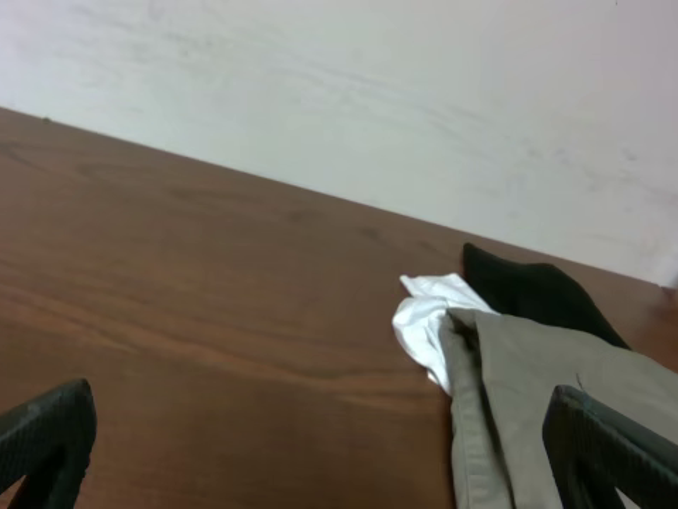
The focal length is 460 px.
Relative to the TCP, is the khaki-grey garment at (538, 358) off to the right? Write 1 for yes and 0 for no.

1

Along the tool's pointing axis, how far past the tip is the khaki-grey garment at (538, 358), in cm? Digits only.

19.6

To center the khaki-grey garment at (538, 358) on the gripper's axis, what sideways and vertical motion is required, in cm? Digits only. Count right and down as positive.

[+15.7, +13.5]

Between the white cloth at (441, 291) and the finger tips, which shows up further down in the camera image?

the finger tips

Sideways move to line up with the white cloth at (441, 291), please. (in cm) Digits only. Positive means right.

+12.2

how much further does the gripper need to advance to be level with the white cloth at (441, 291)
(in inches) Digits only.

13.3

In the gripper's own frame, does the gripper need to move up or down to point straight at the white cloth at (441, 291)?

down

